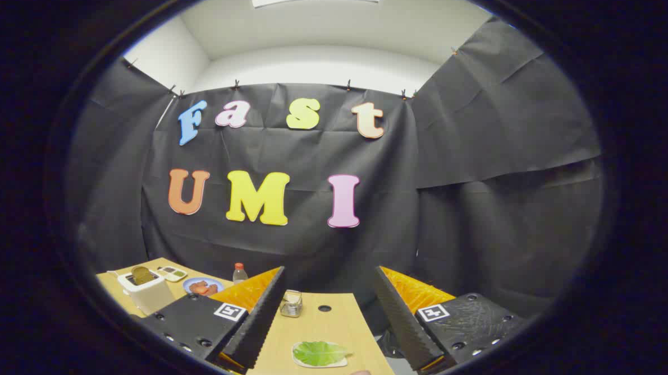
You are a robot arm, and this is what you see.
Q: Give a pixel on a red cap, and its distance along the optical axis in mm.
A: x=239, y=265, 541 mm
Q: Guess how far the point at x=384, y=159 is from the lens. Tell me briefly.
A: Its depth is about 951 mm.
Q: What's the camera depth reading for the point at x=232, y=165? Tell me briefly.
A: It's 908 mm away.
